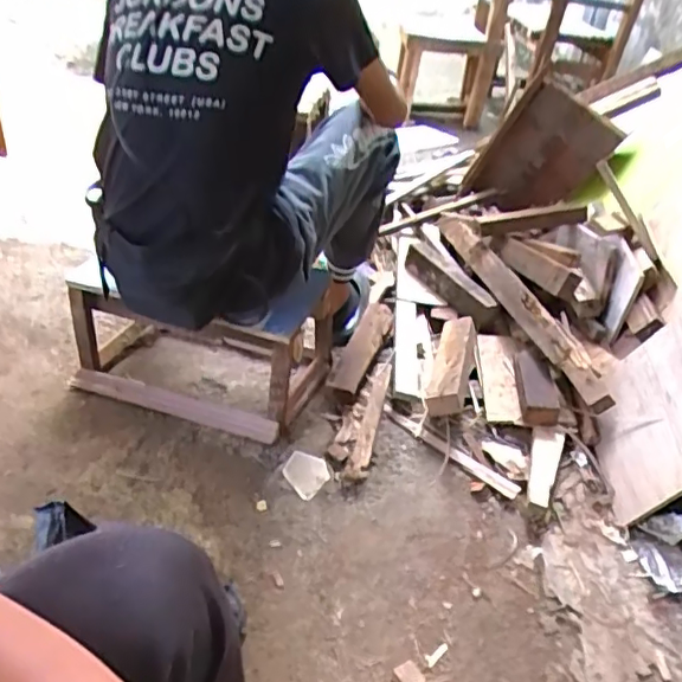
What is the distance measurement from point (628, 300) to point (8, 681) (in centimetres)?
140.6

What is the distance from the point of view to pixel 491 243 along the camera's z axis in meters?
1.663

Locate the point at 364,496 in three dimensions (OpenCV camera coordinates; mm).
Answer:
(40, 269, 1141)

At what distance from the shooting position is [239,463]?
1147mm

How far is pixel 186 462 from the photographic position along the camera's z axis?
1.137m

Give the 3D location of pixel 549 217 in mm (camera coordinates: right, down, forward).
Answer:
(524, -310, 1657)

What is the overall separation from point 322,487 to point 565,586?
0.410 m

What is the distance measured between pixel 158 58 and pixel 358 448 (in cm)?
70.5

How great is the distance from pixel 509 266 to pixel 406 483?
0.675 metres

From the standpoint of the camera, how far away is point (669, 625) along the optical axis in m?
0.959

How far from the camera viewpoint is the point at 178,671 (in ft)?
1.119

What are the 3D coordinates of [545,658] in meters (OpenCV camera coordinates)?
(0.280, 0.436, 0.906)

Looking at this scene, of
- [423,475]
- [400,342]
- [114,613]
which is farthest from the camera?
[400,342]

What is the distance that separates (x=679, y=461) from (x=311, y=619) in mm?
633

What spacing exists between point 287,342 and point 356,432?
0.245 meters

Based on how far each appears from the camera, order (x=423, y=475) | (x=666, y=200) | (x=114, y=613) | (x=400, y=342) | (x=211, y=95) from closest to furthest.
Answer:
(x=114, y=613), (x=211, y=95), (x=423, y=475), (x=400, y=342), (x=666, y=200)

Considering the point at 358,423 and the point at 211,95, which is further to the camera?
the point at 358,423

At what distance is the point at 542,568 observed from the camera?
3.341 feet

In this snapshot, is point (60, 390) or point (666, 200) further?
point (666, 200)

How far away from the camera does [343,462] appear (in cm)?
117.8

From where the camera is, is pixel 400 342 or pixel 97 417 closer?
pixel 97 417

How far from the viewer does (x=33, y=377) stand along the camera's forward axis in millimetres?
1261

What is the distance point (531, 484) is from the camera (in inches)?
44.51
